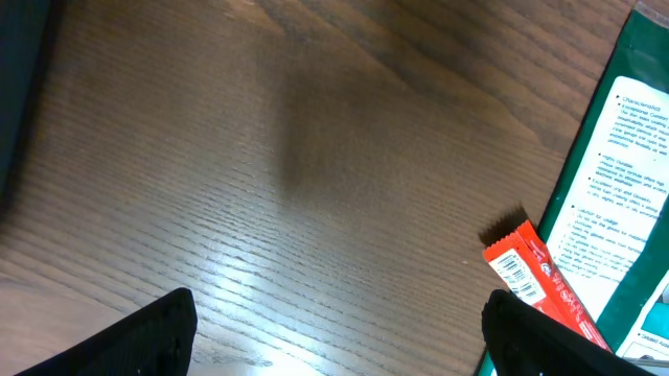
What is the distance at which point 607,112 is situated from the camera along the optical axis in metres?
0.19

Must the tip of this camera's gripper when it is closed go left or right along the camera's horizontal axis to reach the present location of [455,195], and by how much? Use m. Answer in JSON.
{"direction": "right", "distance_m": 0.070}

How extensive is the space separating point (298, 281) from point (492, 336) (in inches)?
5.09

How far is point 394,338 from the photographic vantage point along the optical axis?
0.21 metres

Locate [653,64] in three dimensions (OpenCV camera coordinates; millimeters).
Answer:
(182, -72, 194)

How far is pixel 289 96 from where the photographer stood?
0.19m

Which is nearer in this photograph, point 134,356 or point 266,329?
point 134,356

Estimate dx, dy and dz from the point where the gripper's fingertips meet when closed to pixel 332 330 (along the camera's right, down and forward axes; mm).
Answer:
(-2, 52, 110)

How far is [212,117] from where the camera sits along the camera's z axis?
0.19 meters

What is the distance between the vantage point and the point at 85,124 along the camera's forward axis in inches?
7.27

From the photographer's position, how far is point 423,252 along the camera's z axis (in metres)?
0.20

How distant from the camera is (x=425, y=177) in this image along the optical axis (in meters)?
0.20

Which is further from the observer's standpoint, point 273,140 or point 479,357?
point 479,357

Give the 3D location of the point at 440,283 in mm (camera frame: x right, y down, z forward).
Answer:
(62, 57, 206)

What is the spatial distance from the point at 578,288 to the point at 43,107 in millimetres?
321

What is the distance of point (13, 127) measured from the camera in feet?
0.58

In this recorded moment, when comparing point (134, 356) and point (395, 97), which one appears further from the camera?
point (395, 97)

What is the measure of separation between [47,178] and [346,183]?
16.7 centimetres

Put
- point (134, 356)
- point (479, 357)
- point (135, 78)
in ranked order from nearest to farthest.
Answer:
point (134, 356) → point (135, 78) → point (479, 357)

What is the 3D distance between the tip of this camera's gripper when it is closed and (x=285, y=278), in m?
0.11

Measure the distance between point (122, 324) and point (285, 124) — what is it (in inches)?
5.37

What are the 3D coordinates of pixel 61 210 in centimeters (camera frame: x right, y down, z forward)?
(-15.6, 1.2, 18.9)

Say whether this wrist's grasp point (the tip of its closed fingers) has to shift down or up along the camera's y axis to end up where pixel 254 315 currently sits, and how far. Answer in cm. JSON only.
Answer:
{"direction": "down", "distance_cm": 4.2}

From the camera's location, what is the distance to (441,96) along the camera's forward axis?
0.636 feet

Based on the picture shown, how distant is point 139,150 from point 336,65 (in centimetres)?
11.9

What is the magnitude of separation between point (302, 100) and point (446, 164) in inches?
3.57

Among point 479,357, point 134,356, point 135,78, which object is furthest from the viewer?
point 479,357
